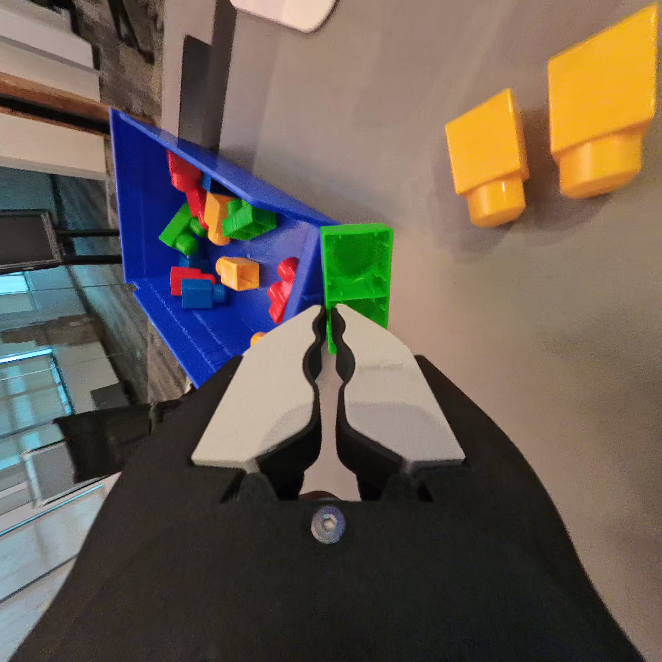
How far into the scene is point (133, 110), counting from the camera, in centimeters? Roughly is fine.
232
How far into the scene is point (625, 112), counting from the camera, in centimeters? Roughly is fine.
11
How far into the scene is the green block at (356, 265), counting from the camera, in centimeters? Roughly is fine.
13
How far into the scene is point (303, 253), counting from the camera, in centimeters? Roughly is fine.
22
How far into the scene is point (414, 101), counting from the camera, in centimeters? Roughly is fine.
19
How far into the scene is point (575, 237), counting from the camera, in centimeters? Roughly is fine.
15
